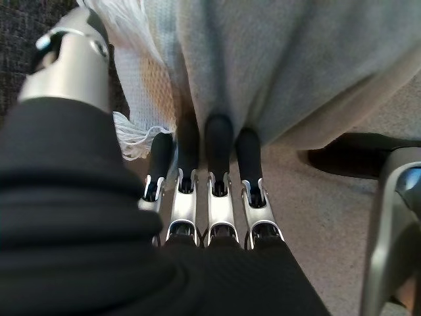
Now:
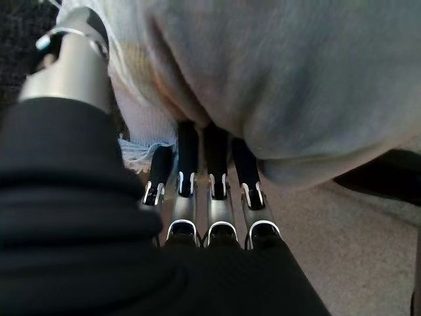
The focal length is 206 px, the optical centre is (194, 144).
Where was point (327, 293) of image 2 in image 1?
[319, 278]
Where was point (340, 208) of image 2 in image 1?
[322, 193]
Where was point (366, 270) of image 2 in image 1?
[351, 251]
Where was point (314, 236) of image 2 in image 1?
[301, 222]
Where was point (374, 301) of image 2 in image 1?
[363, 281]
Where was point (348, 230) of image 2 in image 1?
[331, 213]
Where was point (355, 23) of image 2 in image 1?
out of view
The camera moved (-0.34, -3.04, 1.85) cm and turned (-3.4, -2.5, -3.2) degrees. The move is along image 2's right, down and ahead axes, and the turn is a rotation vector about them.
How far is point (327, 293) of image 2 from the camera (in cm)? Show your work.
Match in image 1: (319, 278)
Lens distortion: small
Corrected for the turn = (319, 278) rotated by (3.4, 2.5, 3.2) degrees = (319, 271)
Parallax in y = 271 - 293 = -22 px
Pixels from centre = 271 - 144 = 127 px
Depth = (focal length * move down - pixels from centre * move ahead) / parallax = (206 * (-3.04) - 127 * 1.85) / (-22) = (-626.24 - 234.95) / (-22) = -861.19 / (-22) = 39.1 cm
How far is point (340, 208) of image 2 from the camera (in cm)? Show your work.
Match in image 1: (322, 193)
Lens distortion: small
Corrected for the turn = (322, 193) rotated by (3.4, 2.5, 3.2) degrees = (330, 189)
Parallax in y = 189 - 208 = -19 px
Pixels from centre = 189 - 144 = 45 px
Depth = (focal length * move down - pixels from centre * move ahead) / parallax = (206 * (-3.04) - 45 * 1.85) / (-19) = (-626.24 - 83.25) / (-19) = -709.49 / (-19) = 37.3 cm
